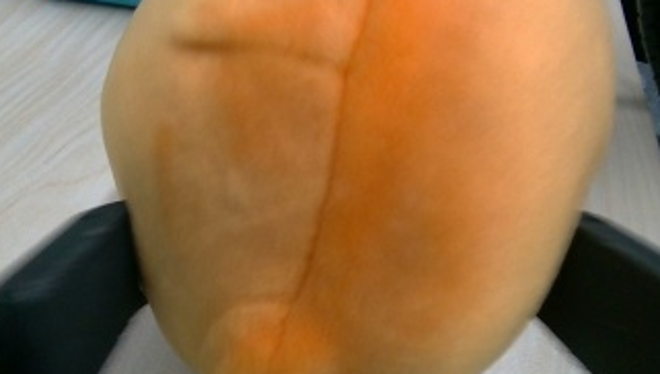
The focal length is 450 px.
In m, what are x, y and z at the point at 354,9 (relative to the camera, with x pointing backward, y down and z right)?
(-0.056, -0.022, 0.003)

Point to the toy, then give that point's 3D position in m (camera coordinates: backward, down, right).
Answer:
(360,179), at (-0.059, -0.001, 0.004)

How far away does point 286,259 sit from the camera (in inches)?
2.54

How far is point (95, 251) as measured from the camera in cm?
7.0

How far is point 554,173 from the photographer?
0.202 ft

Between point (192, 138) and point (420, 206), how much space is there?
0.108 feet

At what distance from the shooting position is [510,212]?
0.059m

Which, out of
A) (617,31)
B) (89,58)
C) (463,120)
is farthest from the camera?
(617,31)

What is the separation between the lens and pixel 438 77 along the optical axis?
5.6 centimetres

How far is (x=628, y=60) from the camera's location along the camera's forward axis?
293 mm

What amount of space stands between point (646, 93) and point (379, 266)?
29.4 centimetres

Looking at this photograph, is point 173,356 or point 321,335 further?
point 173,356

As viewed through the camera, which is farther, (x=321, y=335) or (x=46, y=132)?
(x=46, y=132)

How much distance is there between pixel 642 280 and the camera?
70 millimetres

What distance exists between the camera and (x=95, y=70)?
21.1cm

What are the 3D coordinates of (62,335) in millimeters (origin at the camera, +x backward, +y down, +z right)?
(-61, 22, -39)

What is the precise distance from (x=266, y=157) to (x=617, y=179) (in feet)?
0.700
